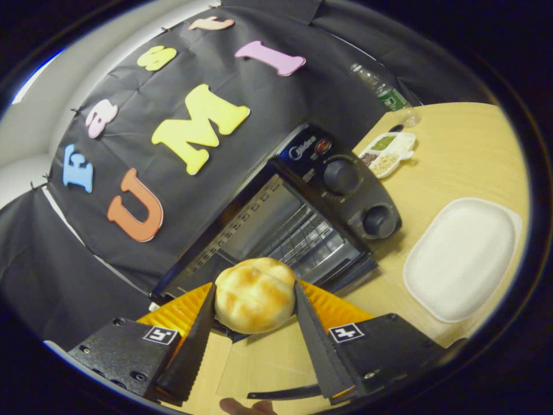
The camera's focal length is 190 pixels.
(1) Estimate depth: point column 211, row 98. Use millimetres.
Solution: 569
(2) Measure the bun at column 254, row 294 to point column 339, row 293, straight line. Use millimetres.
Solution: 172
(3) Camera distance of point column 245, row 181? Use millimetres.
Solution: 164
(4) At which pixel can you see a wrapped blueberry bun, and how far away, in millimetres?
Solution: Not in view.
